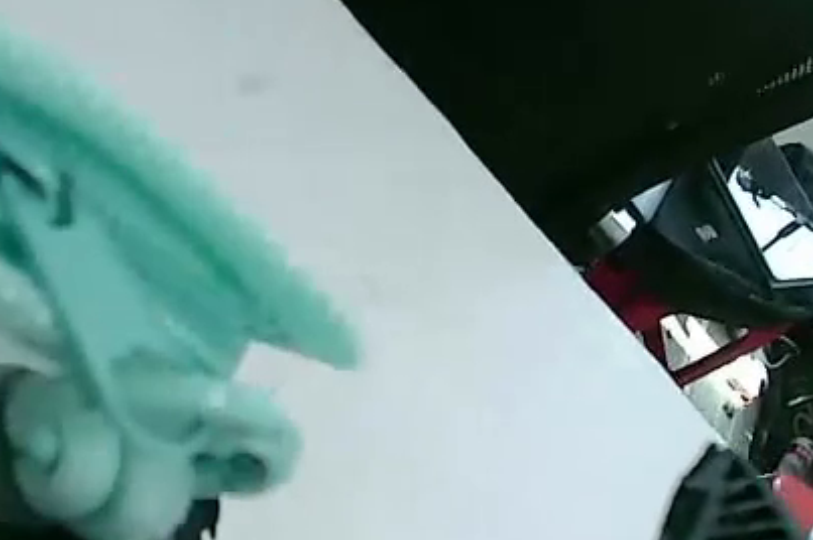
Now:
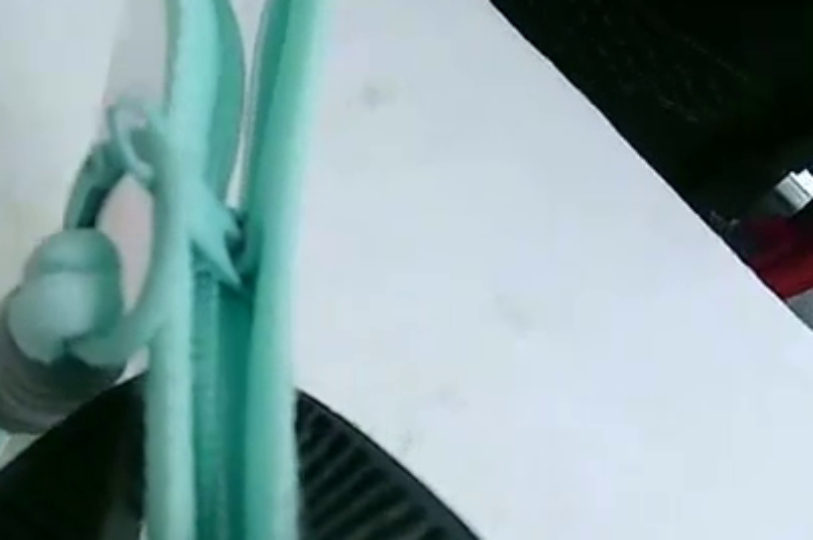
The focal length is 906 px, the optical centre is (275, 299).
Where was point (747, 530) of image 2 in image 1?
[498, 506]
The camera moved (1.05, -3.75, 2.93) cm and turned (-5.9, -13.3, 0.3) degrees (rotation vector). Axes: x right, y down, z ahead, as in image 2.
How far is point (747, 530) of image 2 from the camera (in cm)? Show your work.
Same point in image 1: (498, 506)
Lens distortion: small
With the camera's turn undone = (498, 506) rotated by (5.9, 13.3, -0.3) degrees = (733, 422)
Parallax in y = 422 - 530 = -108 px
Pixels from centre = 422 - 299 = 123 px
Depth = (focal length × move down - pixels from centre × move ahead) / parallax = (906 × (-3.75) - 123 × 2.93) / (-108) = (-3397.5 - 360.39) / (-108) = -3757.89 / (-108) = 34.8 cm
